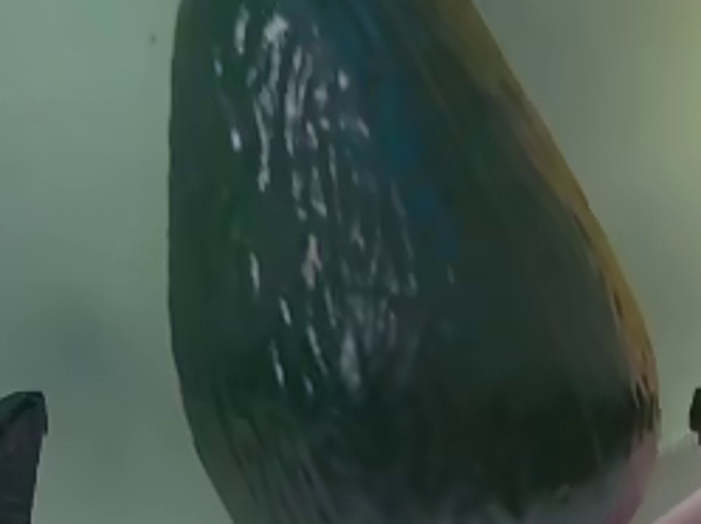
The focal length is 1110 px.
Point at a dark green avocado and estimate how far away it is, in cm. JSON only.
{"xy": [418, 376], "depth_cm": 11.7}
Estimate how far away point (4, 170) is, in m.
0.145
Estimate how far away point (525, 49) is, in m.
0.168
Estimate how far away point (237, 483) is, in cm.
13.0
